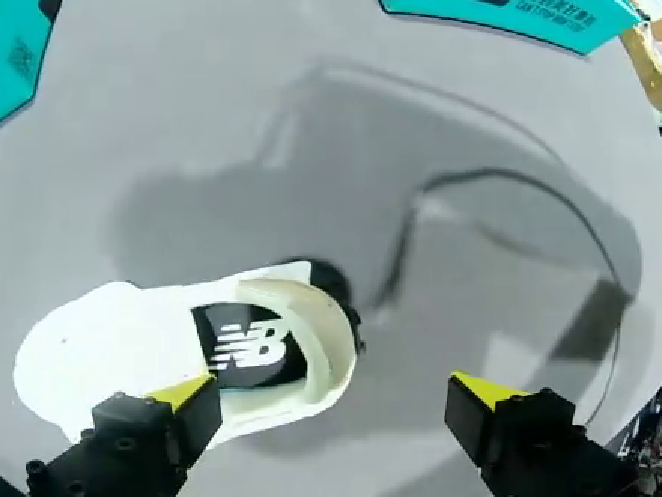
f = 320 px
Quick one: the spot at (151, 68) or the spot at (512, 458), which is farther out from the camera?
The farther one is the spot at (151, 68).
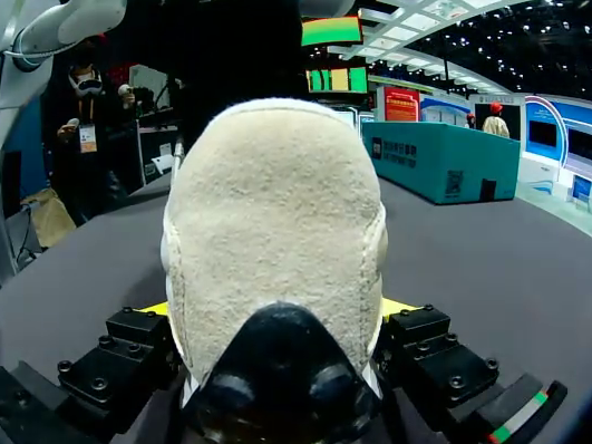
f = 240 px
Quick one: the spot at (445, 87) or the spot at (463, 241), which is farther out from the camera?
The farther one is the spot at (445, 87).
